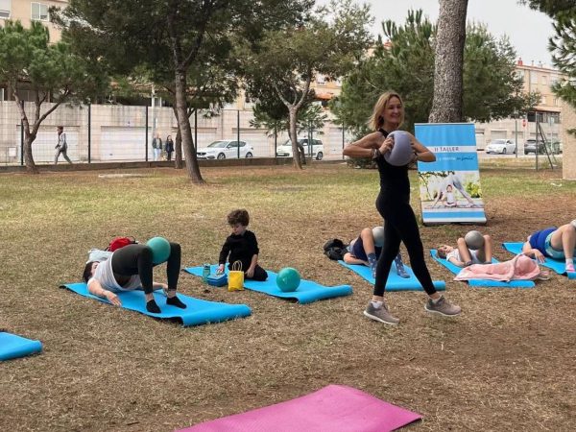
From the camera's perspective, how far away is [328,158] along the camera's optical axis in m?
42.5

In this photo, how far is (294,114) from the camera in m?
29.5

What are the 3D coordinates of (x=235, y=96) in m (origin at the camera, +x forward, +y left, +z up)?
(30.03, 2.29, 5.24)

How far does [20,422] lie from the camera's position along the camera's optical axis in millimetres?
3477

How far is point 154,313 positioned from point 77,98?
2137cm

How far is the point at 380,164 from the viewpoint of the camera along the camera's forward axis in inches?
206

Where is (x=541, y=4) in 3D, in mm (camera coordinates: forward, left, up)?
(12531, -4646, 3873)

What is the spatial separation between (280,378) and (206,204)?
9908 mm

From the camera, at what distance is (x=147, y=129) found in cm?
3059

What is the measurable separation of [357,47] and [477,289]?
2275cm

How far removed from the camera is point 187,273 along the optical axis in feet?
24.2

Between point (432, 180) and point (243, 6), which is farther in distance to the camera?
point (243, 6)

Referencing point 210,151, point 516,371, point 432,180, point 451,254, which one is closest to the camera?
point 516,371

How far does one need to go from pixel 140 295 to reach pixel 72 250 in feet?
9.37

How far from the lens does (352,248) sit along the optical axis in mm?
7918

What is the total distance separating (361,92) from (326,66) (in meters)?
2.44

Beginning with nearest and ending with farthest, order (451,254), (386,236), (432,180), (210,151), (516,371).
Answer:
(516,371) < (386,236) < (451,254) < (432,180) < (210,151)

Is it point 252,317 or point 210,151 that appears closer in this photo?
point 252,317

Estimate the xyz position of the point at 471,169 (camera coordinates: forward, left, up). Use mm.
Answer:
(10820, -2904, 736)

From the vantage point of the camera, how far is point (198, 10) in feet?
62.7

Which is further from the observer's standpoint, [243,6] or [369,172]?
[369,172]

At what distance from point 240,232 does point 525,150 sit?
56284 mm

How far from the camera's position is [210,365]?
443cm
